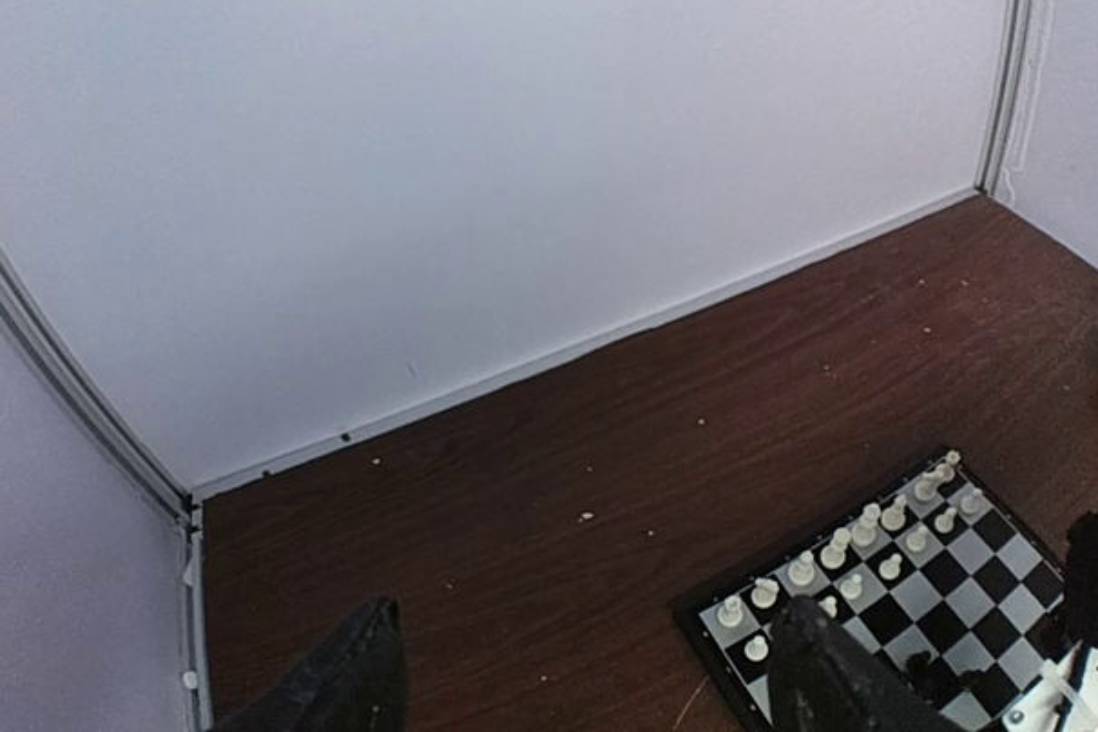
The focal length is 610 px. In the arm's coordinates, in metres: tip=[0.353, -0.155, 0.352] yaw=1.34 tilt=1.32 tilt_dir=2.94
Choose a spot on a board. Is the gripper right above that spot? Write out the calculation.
Board: pixel (973, 600)
Where the gripper would land: below the image
Offset right in the image ≈ 0.249 m
Offset up in the image ≈ 0.110 m
Image right, in the arm's axes = (cos(yaw), sin(yaw)) = (cos(1.34), sin(1.34)) = (0.229, 0.973)
Image up, in the arm's axes = (-sin(yaw), cos(yaw)) = (-0.973, 0.229)
Move = offset right × image right + offset up × image up = 0.249 × (0.229, 0.973) + 0.110 × (-0.973, 0.229) = (-0.050, 0.267) m
New position = tip + move = (0.353, -0.155) + (-0.050, 0.267) = (0.303, 0.112) m
Length of the move = √((-0.050)² + 0.267²) = 0.272 m
Lined up (within 0.02 m)? 0.272 ≥ 0.02, so no
